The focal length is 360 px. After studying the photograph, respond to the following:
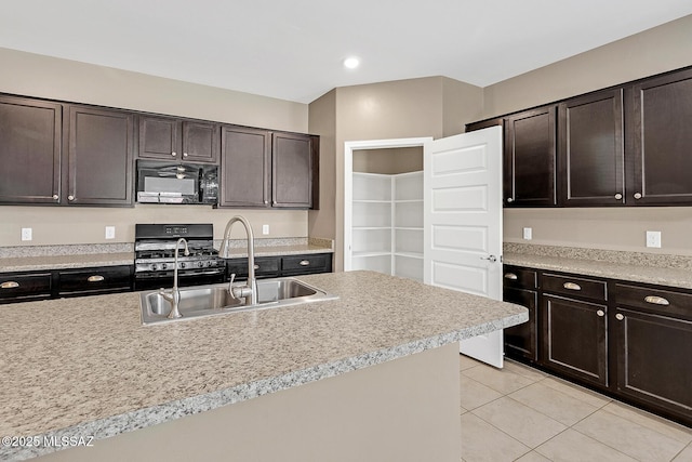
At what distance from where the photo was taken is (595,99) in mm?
2721

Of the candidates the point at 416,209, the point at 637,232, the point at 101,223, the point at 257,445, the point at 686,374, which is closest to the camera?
the point at 257,445

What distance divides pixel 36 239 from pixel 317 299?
315 centimetres

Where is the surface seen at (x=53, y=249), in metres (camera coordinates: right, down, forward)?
(-2.66, 0.17, 3.29)

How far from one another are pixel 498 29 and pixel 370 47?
3.36ft

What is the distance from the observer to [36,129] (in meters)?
2.99

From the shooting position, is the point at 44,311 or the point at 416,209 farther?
the point at 416,209

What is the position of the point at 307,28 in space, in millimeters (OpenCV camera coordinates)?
(-298, -1572, 2811)

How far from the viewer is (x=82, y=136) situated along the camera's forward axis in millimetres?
3145

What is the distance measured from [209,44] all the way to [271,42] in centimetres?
54

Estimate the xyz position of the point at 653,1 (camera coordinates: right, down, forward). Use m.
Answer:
(2.06, -1.54, 2.42)

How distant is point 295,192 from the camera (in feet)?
13.8

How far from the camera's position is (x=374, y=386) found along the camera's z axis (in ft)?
4.13

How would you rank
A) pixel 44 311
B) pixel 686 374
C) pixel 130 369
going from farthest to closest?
pixel 686 374
pixel 44 311
pixel 130 369

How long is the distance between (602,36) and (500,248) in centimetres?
187

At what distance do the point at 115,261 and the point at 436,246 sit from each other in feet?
9.41

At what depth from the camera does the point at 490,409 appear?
2.47 metres

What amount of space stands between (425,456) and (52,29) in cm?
383

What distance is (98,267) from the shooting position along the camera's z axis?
2.95 meters

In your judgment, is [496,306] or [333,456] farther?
[496,306]

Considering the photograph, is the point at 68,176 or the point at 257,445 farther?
the point at 68,176

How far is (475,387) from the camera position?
278 cm

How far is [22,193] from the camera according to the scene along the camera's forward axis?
9.69 ft
